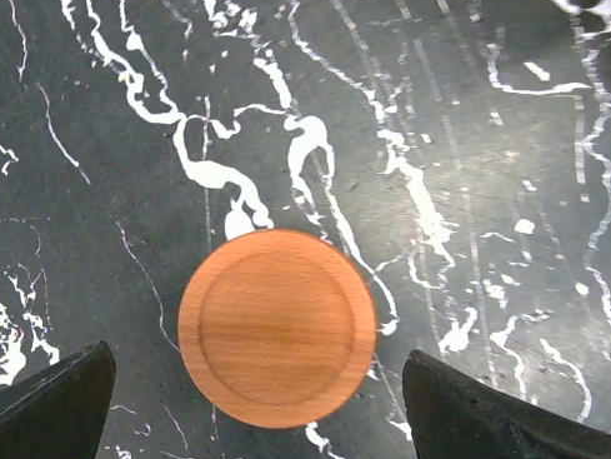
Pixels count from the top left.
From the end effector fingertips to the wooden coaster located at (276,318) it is 7.2 centimetres.
